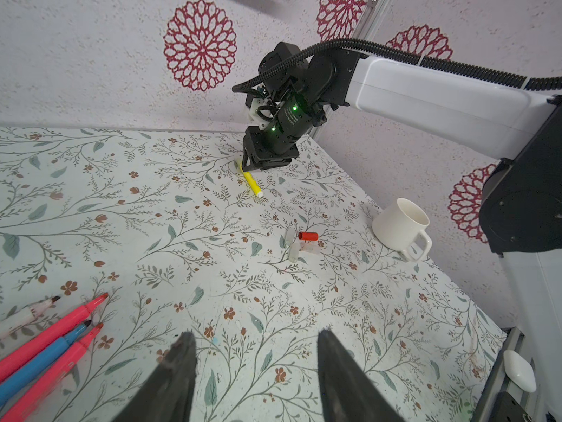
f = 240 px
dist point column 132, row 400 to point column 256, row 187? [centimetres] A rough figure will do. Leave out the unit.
47
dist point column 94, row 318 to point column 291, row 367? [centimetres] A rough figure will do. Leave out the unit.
25
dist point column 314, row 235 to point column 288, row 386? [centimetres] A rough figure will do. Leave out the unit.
25
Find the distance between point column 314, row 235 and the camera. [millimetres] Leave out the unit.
490
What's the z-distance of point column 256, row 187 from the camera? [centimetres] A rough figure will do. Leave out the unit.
52
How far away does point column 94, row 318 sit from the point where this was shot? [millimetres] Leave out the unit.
255
